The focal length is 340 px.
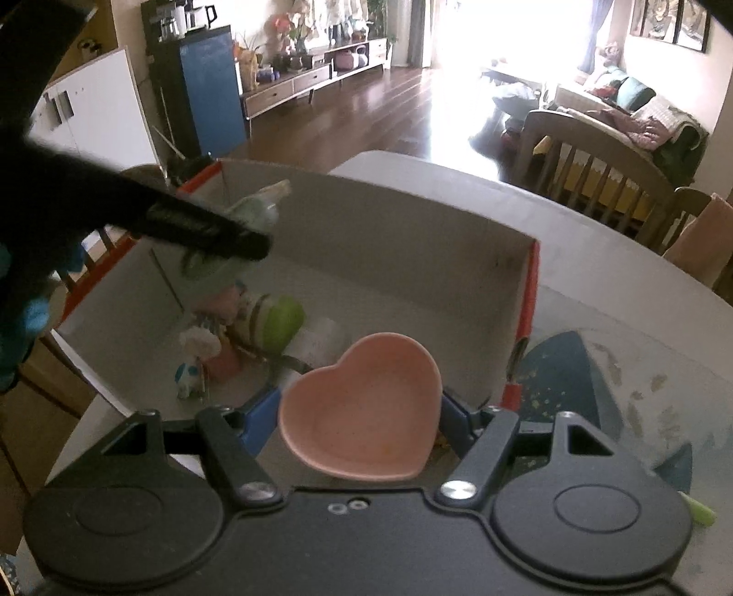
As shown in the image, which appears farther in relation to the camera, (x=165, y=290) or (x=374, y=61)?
(x=374, y=61)

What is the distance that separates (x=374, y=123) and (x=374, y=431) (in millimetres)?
2707

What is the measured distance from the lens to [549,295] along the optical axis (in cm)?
32.2

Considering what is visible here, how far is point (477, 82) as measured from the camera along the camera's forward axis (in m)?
2.54

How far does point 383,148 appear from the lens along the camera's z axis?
208.6 centimetres

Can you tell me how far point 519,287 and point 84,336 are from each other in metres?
0.32

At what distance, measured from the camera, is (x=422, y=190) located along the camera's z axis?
1.414 ft

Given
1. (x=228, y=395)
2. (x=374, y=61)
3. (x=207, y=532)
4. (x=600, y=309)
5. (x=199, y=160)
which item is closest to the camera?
(x=207, y=532)

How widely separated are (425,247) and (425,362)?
0.15 metres

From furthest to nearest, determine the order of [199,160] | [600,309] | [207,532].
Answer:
[199,160], [600,309], [207,532]

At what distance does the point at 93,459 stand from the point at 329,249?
271 millimetres

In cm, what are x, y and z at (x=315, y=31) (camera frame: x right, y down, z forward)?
(-42.0, -265.8, 236.2)

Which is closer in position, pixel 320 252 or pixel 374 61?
pixel 320 252

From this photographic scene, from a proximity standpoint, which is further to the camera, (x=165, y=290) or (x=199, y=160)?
(x=199, y=160)

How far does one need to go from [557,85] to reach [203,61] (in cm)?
235.7

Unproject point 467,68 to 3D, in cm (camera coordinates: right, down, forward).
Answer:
(142.4, -330.5, 354.2)

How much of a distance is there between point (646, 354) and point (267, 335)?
38.2 cm

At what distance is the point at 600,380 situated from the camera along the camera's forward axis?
261mm

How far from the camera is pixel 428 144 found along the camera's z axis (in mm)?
2150

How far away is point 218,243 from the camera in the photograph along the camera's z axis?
0.454ft

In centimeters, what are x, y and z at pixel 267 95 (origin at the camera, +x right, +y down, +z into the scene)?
(-68.7, -162.5, 208.0)

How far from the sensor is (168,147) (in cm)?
174.0

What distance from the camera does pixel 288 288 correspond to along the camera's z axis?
322 millimetres
